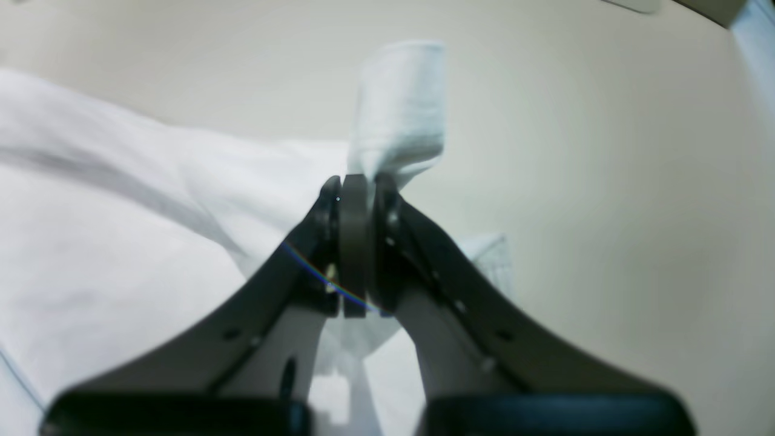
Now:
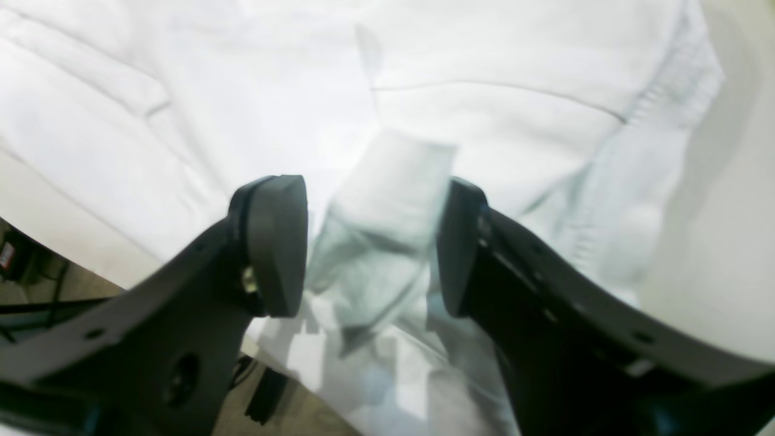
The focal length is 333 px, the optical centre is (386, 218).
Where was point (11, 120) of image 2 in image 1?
out of view
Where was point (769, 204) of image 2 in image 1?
out of view
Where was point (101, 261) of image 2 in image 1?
out of view
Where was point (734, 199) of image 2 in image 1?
out of view
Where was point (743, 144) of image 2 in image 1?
out of view
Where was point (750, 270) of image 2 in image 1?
out of view
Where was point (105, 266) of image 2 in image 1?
out of view
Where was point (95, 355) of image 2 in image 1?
on the gripper
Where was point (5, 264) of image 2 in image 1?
out of view
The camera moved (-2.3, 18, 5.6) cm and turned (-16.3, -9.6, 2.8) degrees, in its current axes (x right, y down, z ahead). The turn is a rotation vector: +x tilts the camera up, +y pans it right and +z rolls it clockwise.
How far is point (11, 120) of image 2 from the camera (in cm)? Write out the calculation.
Match in image 1: out of view, so can't triangulate
Depth ≈ 19.6 cm
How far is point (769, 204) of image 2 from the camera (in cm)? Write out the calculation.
Match in image 1: out of view, so can't triangulate
Depth ≈ 15.4 cm
